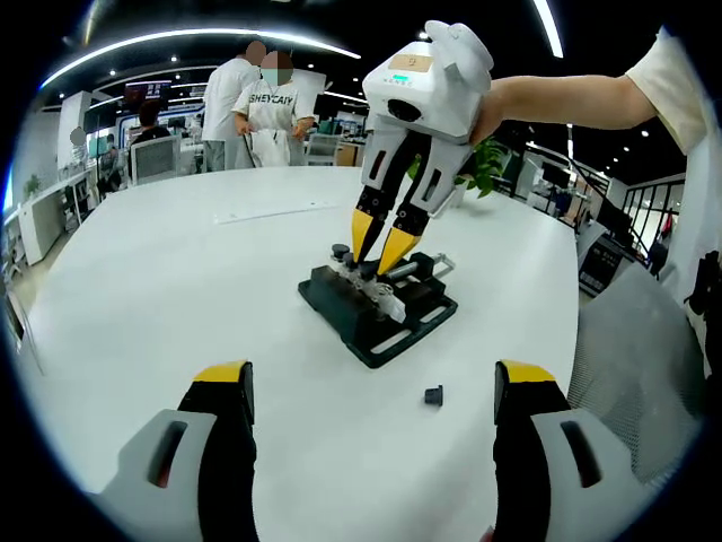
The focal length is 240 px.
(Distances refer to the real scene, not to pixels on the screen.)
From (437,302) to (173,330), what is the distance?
0.310 m

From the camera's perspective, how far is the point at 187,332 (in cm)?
18.0

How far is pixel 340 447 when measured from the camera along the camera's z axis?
0.127 metres

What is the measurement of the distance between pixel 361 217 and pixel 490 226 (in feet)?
2.147

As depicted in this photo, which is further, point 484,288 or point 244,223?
point 244,223

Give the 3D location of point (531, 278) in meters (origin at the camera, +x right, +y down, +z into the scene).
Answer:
(0.347, 0.034, 0.420)

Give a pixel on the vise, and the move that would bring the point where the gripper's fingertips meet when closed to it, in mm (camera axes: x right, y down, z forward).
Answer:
[378, 305], offset (5, -19, 98)

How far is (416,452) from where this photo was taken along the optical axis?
0.423 feet

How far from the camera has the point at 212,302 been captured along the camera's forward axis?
8.94 inches

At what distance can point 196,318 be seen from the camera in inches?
7.84

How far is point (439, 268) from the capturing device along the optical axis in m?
0.385

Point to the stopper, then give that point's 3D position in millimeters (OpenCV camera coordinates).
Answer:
(434, 396), at (54, 110, 167)

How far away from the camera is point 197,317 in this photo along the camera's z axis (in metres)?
0.201

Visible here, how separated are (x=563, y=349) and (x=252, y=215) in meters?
0.614

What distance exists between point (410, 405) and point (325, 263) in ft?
0.765

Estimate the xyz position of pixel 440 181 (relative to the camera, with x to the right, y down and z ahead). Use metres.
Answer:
(0.056, -0.063, 0.171)

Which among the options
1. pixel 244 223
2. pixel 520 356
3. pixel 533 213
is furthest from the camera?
pixel 533 213

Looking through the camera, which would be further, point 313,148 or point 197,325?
point 313,148

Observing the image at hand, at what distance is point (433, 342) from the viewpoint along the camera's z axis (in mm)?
235
